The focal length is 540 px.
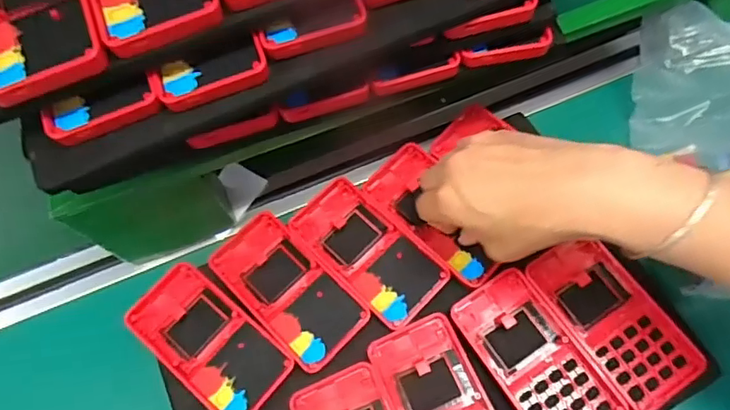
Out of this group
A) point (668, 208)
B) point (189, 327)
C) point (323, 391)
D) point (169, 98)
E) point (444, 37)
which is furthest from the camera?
point (189, 327)

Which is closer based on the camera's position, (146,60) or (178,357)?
(146,60)

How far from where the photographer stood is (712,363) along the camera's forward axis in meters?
0.361

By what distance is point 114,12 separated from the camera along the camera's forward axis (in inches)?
11.52

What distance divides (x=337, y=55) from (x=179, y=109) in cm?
9.7

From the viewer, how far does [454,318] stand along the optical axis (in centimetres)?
38.5

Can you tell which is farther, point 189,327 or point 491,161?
point 189,327

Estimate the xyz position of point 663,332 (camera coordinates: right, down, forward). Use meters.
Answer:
(0.211, 0.090, 0.372)

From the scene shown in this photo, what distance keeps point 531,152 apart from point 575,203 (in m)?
0.041

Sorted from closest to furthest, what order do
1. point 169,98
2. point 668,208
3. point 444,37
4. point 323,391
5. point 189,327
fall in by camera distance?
point 668,208, point 169,98, point 444,37, point 323,391, point 189,327

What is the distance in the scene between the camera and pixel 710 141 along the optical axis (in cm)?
43.6

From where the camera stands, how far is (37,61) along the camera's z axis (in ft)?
0.950

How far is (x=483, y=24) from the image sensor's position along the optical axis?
13.19 inches

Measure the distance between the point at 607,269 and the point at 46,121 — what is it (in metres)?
0.379

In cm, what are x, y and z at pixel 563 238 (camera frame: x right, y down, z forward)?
(11.3, 1.9, 30.3)

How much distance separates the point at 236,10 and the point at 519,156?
0.181 metres

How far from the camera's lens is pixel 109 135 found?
307 mm

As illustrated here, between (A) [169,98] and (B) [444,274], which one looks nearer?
(A) [169,98]

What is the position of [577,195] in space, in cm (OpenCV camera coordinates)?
(11.9, -0.6, 29.8)

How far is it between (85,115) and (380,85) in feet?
0.575

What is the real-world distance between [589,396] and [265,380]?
0.734 ft

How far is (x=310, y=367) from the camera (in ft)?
1.250

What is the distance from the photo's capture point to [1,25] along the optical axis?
303 millimetres
